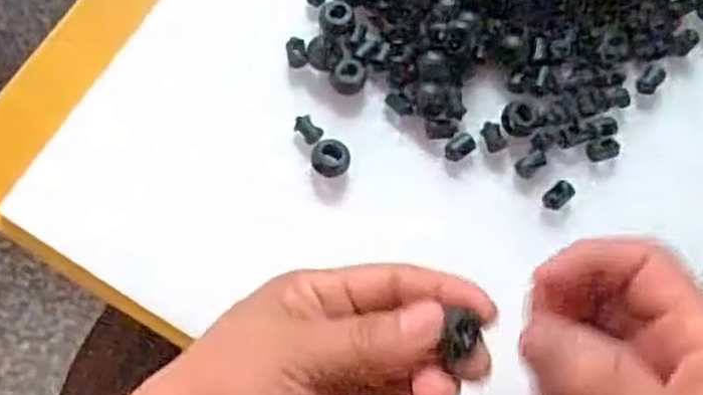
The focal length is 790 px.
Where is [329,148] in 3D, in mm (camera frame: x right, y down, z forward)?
(-10, -23, 372)

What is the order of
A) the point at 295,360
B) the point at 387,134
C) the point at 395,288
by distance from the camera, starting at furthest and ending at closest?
the point at 387,134 > the point at 395,288 > the point at 295,360

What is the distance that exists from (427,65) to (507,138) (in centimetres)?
5.2

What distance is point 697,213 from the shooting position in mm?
392

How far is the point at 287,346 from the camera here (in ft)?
0.88

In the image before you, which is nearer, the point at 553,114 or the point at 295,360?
the point at 295,360

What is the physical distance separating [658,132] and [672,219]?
0.04 m

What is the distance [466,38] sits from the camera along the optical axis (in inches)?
15.33

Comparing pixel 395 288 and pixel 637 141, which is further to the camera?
pixel 637 141

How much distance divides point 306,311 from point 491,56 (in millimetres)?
176

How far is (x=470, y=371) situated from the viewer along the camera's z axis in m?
0.27

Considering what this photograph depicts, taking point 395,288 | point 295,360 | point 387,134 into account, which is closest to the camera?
point 295,360

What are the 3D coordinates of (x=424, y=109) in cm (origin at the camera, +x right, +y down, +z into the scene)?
(3.5, -4.3, 38.6)

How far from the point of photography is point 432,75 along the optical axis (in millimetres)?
386

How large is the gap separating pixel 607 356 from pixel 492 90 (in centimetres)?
17.5

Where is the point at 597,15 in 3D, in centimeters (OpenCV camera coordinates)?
(12.3, -9.2, 41.0)

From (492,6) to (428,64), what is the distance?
0.146 ft

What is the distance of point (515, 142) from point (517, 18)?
6.3 centimetres

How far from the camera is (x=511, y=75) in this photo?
1.297 ft

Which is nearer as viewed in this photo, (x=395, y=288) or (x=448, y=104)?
(x=395, y=288)

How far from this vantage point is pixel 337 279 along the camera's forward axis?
294 mm

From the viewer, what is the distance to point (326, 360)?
265 mm

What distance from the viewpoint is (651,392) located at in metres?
0.25
